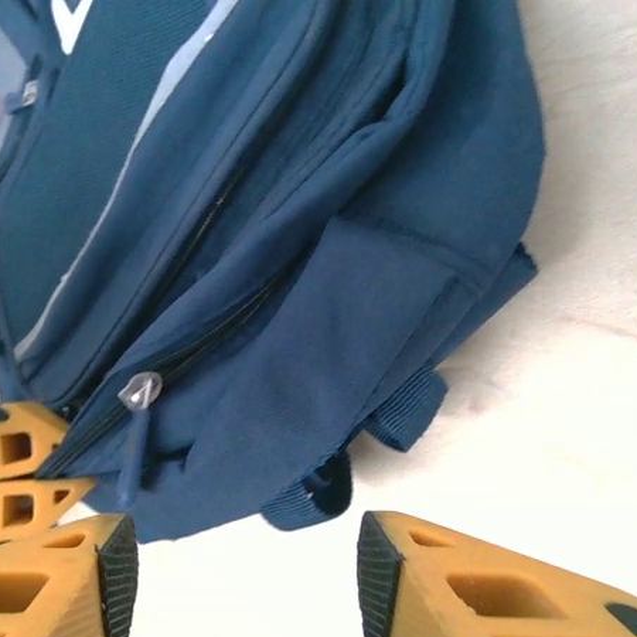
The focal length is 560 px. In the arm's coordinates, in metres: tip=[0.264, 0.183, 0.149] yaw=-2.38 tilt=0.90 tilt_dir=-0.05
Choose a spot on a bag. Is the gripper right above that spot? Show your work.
Bag: pixel (245, 211)
Spot straight below the gripper: (505, 473)
Error right in the image ≈ -0.051 m
Error up in the image ≈ 0.086 m
Image right, in the arm's axes = (cos(yaw), sin(yaw)) = (cos(-2.38), sin(-2.38)) = (-0.724, -0.690)
Image up, in the arm's axes = (-sin(yaw), cos(yaw)) = (0.690, -0.724)
Move = error right × image right + error up × image up = -0.051 × (-0.724, -0.690) + 0.086 × (0.690, -0.724) = (0.096, -0.027) m
New position = tip + move = (0.264, 0.183) + (0.096, -0.027) = (0.360, 0.156) m
Length of the move = √(0.096² + (-0.027)²) = 0.100 m
Lined up (within 0.02 m)? 0.100 ≥ 0.02, so no
